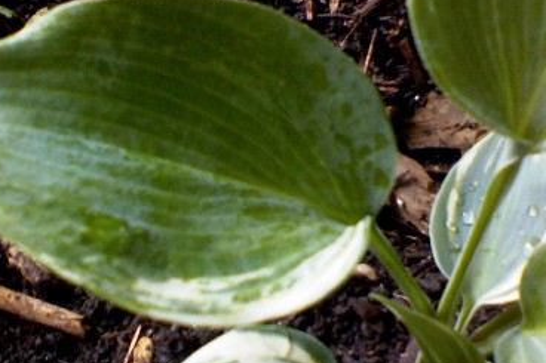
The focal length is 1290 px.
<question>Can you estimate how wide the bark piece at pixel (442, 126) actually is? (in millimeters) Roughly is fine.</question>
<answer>16 mm wide.</answer>
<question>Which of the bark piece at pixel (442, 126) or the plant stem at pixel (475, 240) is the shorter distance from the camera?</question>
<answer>It's the plant stem.</answer>
